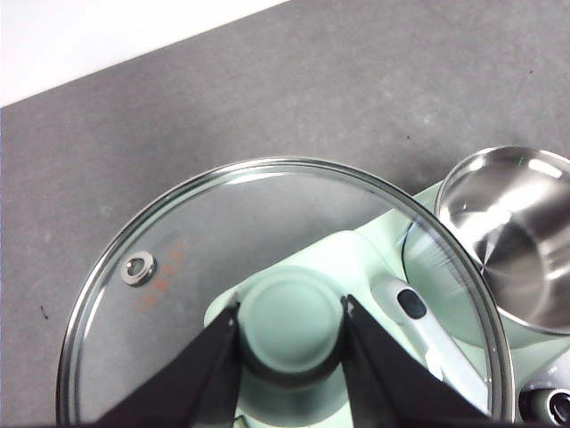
Question: Which sits further from the lens, the spot at x=203, y=384 or the small steamer @ x=517, y=232?
Answer: the small steamer @ x=517, y=232

Question: distance from camera to the lid @ x=161, y=268?
Answer: 6.2 inches

Question: What depth would a depth sensor at the camera report for the spot at x=549, y=292?
Answer: 14.6 inches

Question: Could you check which is nearer to the camera, the spot at x=194, y=264 or the spot at x=378, y=14?
Answer: the spot at x=194, y=264

